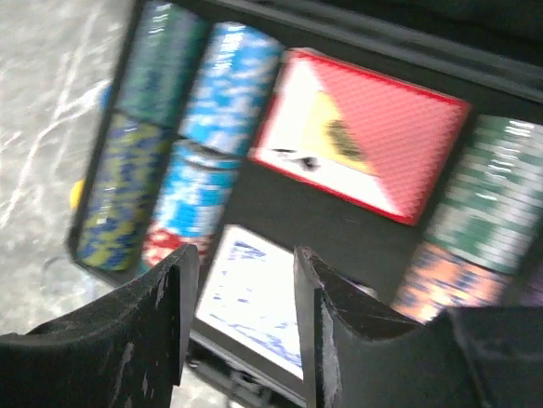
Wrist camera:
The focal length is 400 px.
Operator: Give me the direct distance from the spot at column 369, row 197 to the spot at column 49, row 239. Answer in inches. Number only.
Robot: 12.0
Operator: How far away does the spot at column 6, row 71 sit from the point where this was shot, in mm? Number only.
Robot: 369
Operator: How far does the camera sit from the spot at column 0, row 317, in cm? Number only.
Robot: 40.4
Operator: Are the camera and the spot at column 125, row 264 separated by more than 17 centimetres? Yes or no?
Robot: yes
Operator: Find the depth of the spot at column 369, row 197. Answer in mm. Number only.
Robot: 211
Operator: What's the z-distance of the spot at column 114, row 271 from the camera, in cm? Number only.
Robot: 27.9
